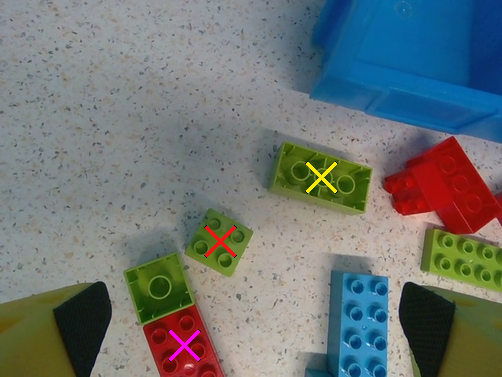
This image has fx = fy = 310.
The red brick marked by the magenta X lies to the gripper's left.
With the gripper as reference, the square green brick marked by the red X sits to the left.
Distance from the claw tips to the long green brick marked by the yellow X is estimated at 131 millimeters.
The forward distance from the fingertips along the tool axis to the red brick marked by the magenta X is 45 millimeters.
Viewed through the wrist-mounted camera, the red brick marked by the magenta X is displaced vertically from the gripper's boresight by 85 millimeters down.
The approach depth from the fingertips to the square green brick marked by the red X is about 82 millimeters.
